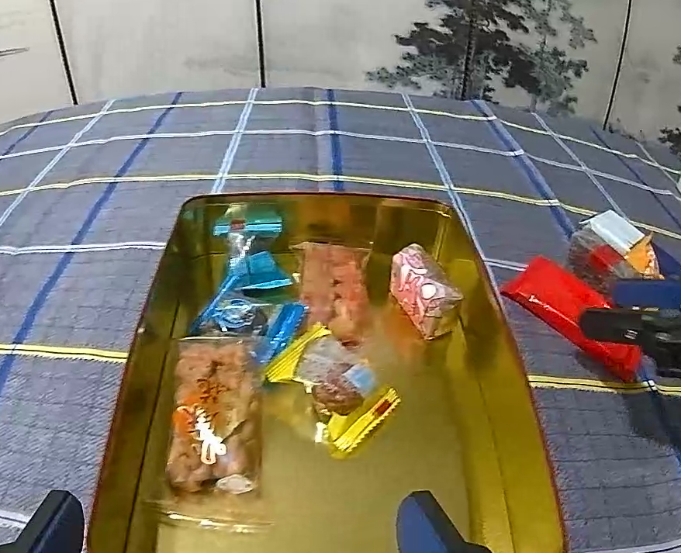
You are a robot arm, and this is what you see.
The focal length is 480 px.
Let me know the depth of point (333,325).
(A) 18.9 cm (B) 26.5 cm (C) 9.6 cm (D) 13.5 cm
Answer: B
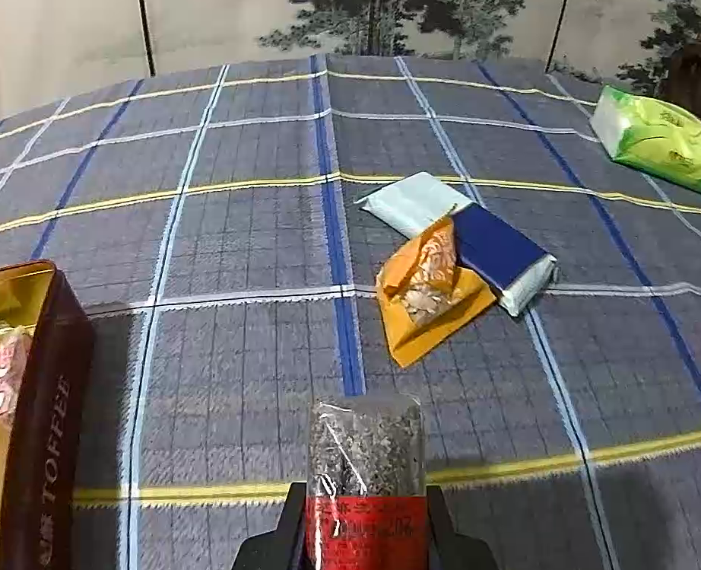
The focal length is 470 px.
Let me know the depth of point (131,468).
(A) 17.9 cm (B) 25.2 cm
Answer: A
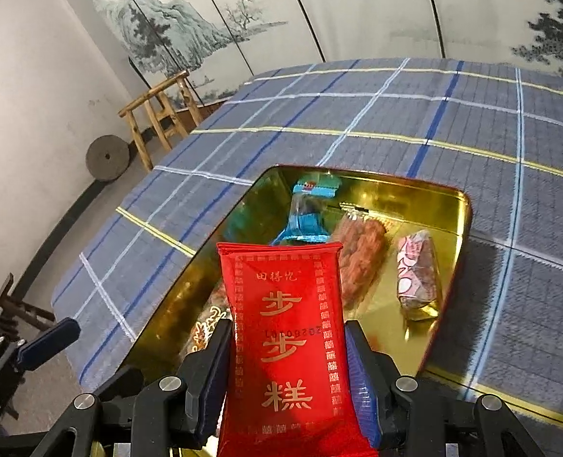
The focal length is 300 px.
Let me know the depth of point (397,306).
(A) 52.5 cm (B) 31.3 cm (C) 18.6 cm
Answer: C
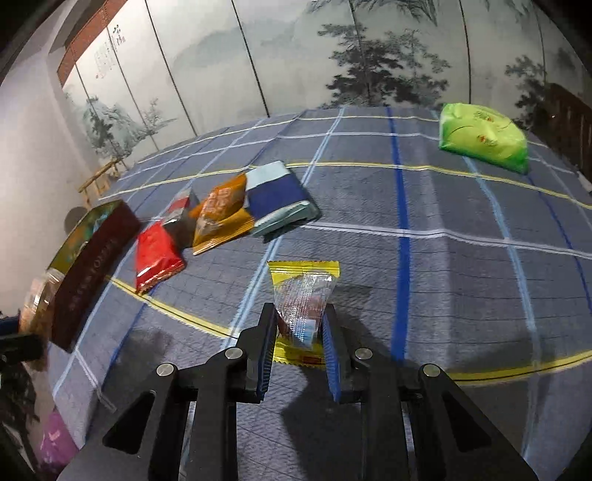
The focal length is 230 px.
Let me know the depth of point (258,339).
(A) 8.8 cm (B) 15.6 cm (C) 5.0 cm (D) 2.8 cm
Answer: A
